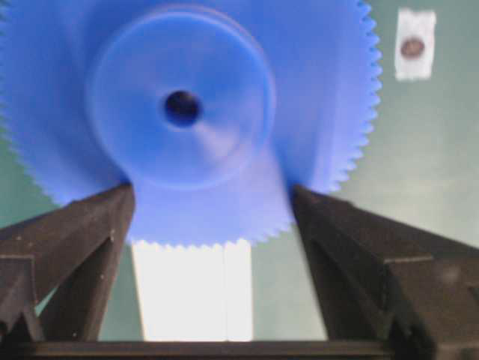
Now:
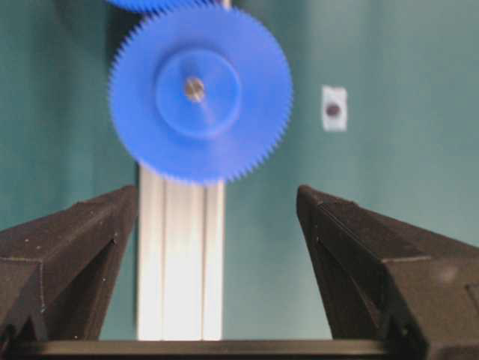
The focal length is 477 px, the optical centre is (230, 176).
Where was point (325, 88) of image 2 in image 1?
[402, 15]
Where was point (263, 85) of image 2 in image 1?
[311, 48]
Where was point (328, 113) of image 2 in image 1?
[405, 54]
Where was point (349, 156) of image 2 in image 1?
[432, 116]
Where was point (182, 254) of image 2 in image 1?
[196, 255]
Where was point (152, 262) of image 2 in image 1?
[157, 265]
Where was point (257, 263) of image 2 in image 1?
[295, 257]
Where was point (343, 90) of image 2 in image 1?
[431, 14]
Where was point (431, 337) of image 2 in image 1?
on the gripper
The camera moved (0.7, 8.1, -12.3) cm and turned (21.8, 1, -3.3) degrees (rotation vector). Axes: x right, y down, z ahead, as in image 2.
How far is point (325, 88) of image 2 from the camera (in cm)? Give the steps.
In image 1: (402, 15)
Lens distortion: small
With the camera's turn undone = (402, 15) rotated by (-21.8, -1, 3.3) degrees = (388, 212)
Parallax in y = 212 − 88 = 124 px
Pixels from centre = 212 − 176 = 36 px
Depth = (focal length × move down − pixels from centre × move ahead) / parallax = (477 × 8.1 − 36 × (-12.3)) / 124 = (3863.7 − (-442.8)) / 124 = 4306.5 / 124 = 34.7 cm
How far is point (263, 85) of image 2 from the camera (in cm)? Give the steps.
In image 1: (311, 48)
Lens distortion: small
With the camera's turn undone = (311, 48) rotated by (-21.8, -1, 3.3) degrees = (302, 237)
Parallax in y = 237 − 85 = 152 px
Pixels from centre = 237 − 176 = 61 px
Depth = (focal length × move down − pixels from centre × move ahead) / parallax = (477 × 8.1 − 61 × (-12.3)) / 152 = (3863.7 − (-750.3)) / 152 = 4614 / 152 = 30.4 cm
